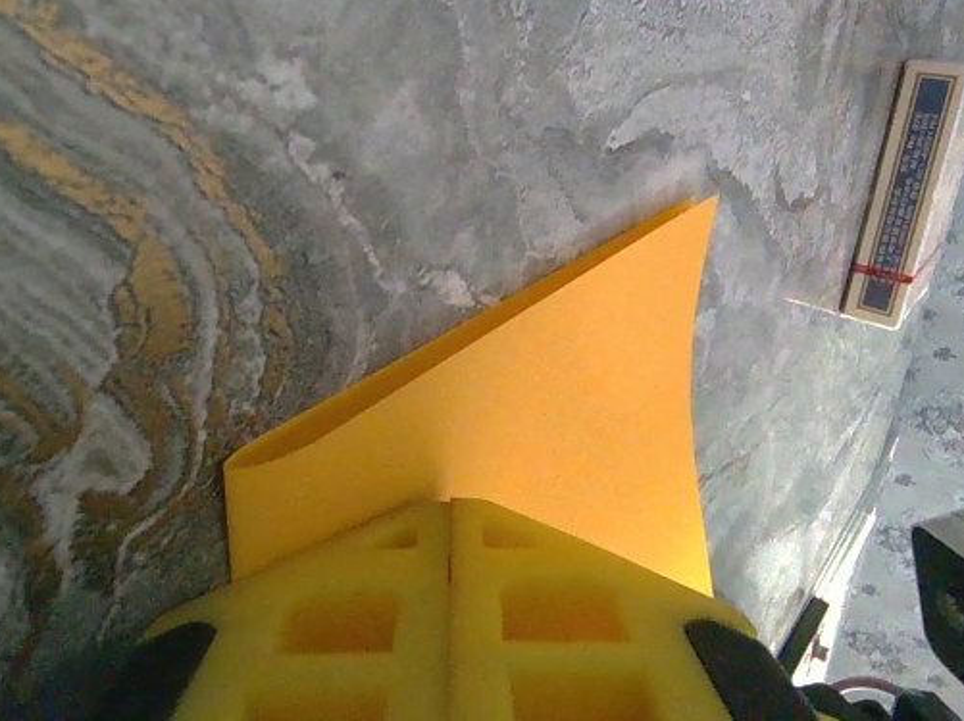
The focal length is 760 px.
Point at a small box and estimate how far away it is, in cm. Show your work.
Location: (943, 95)
Edge pixels: (874, 324), (951, 62)
Span in pixels = √((951 − 874)² + (324 − 62)²) = 273 px
Actual span ≈ 8.8 cm
Distance = focal length × actual span / span in pixels = 760 × 8.8 / 273 = 24.5 cm
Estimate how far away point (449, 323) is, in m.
0.087
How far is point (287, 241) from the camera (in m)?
0.065
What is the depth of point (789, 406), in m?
0.247
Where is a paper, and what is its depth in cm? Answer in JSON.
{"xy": [545, 408], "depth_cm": 10.4}
